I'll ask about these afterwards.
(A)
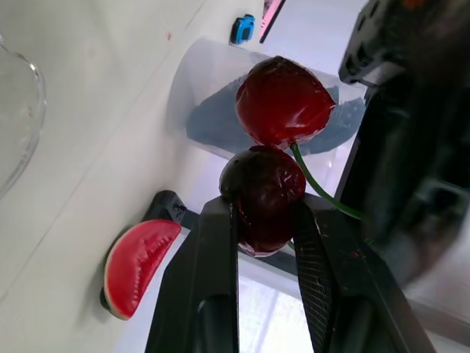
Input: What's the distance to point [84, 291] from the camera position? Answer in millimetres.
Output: 387
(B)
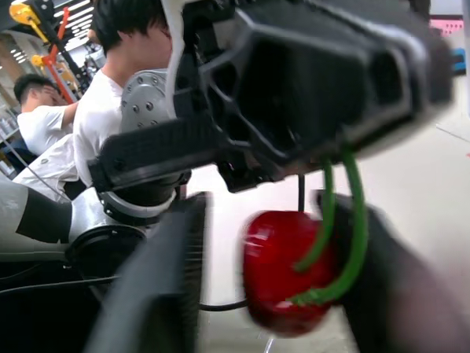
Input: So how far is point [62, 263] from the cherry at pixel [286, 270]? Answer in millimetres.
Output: 271
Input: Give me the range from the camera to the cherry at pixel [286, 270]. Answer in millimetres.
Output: 70
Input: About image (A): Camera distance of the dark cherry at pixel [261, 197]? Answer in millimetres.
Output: 89
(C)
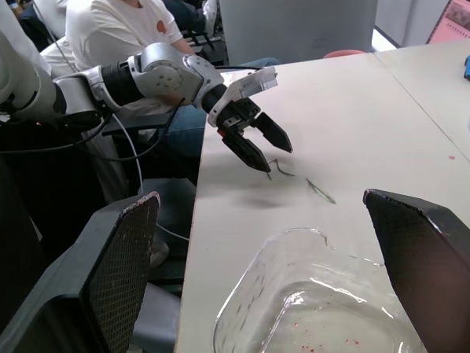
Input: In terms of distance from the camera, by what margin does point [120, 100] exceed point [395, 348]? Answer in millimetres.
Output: 159
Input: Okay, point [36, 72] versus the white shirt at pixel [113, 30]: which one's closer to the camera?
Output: point [36, 72]
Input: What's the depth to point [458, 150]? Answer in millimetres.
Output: 451
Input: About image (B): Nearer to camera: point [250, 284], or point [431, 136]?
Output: point [250, 284]
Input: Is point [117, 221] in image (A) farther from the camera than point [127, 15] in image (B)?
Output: No
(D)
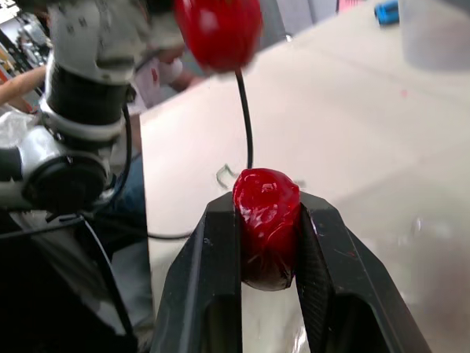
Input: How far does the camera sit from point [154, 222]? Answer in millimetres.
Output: 408
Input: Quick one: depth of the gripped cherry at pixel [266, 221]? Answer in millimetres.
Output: 75
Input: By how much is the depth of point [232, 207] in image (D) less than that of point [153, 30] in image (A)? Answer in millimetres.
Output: 243
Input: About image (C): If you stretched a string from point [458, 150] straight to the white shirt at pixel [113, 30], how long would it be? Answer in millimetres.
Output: 865
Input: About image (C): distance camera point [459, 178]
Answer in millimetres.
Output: 412
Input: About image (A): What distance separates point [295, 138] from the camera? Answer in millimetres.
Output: 103
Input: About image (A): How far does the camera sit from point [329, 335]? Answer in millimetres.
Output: 62
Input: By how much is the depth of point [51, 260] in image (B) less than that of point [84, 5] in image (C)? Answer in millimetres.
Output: 560
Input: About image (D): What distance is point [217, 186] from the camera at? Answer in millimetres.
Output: 406
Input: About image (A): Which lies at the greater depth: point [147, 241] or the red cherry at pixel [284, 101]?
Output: point [147, 241]
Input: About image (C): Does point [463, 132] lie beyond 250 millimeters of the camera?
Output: Yes
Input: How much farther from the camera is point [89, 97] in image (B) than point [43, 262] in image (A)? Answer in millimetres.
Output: 576
